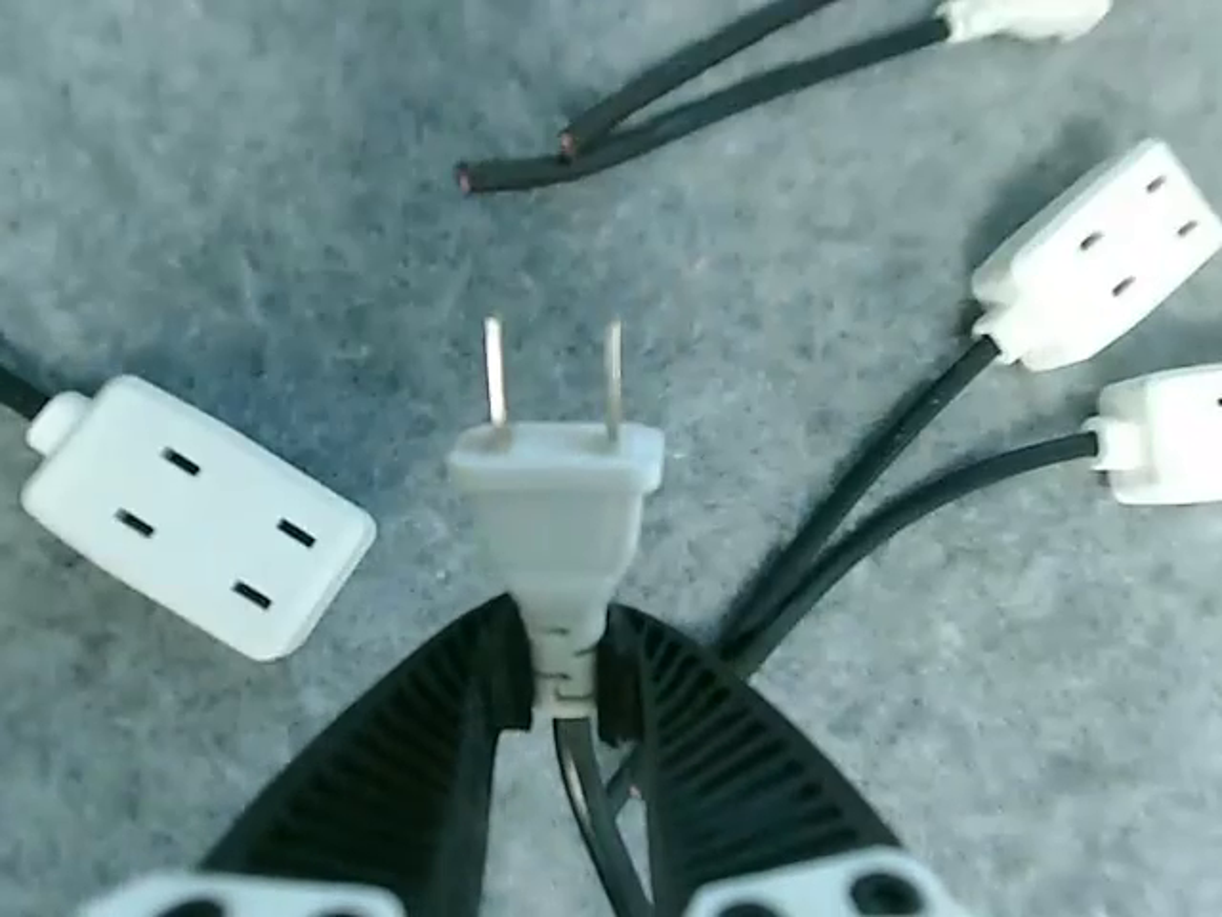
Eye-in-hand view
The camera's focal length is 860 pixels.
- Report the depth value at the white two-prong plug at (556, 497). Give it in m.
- Approximately 0.106 meters
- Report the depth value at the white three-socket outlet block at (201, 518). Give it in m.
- Approximately 0.144 meters
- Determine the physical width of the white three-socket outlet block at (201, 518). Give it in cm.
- Approximately 3.0 centimeters
